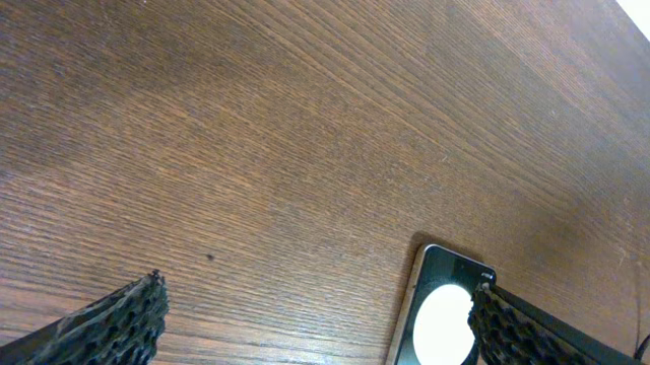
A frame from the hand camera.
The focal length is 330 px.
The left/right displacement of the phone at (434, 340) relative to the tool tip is 7.0 cm right.
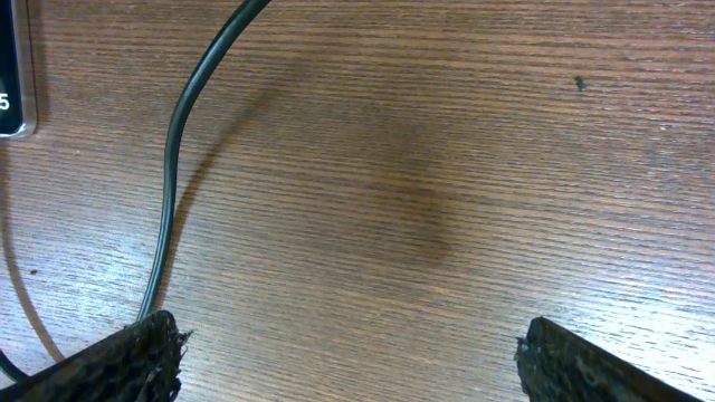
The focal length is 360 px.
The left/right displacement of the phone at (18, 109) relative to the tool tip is 15.0 cm left.
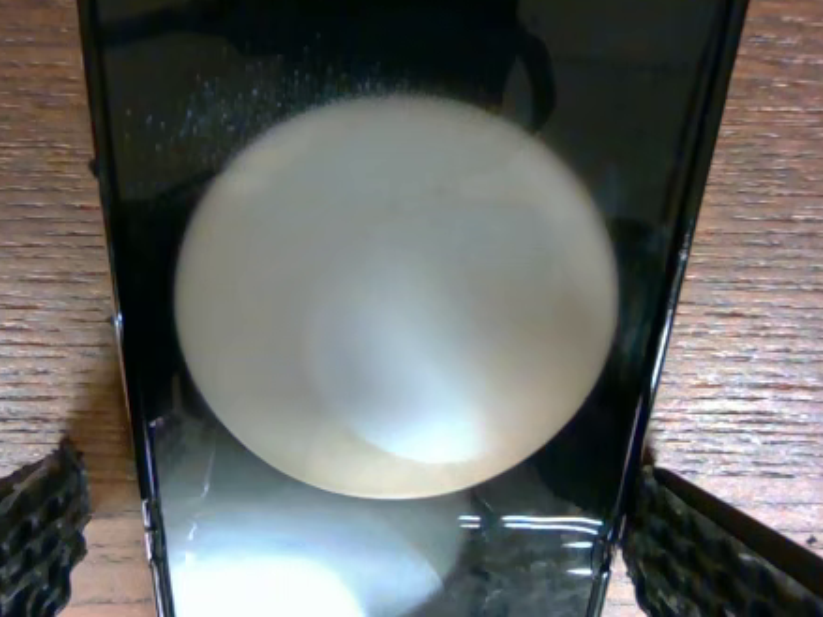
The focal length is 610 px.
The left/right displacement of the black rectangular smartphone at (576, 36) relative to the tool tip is 2.5 cm right.
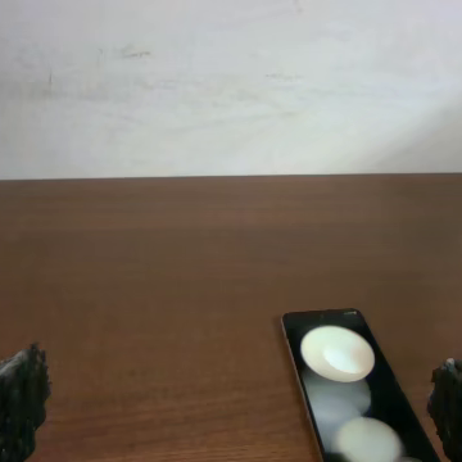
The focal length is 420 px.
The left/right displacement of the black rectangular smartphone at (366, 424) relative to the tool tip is 7.8 cm right.
